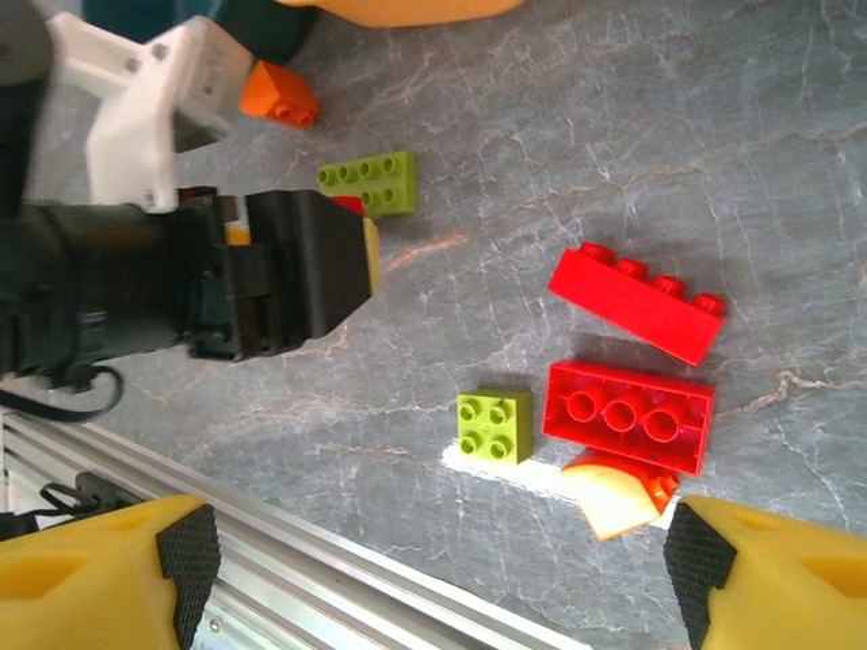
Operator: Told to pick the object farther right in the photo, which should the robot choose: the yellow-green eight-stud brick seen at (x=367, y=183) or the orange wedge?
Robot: the orange wedge
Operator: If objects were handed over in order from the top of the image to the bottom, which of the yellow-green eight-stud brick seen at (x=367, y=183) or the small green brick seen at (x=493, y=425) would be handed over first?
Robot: the yellow-green eight-stud brick
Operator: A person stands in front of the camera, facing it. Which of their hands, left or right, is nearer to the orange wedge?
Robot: left
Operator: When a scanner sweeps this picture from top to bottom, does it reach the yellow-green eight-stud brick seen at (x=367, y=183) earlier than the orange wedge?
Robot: yes
